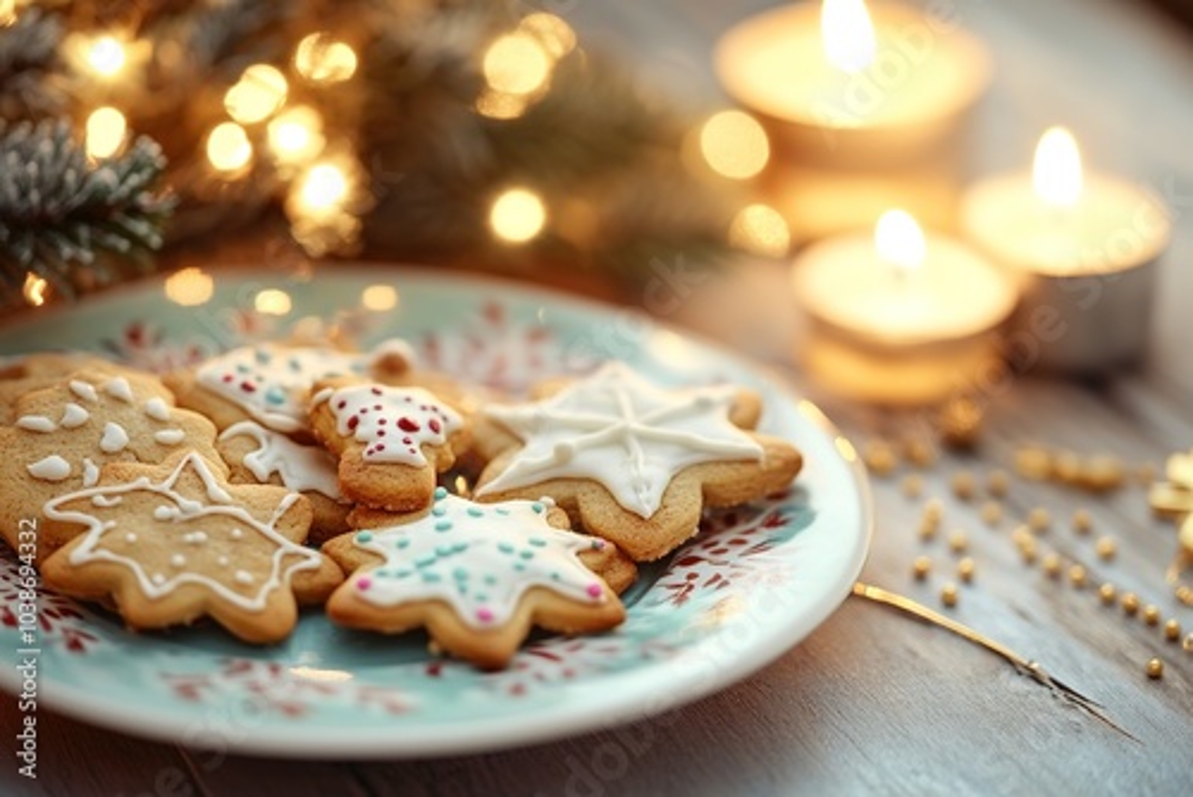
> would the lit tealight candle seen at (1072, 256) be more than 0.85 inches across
yes
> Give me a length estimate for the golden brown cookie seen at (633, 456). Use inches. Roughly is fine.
3 inches
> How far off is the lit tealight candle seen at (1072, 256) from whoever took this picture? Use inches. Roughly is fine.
26 inches
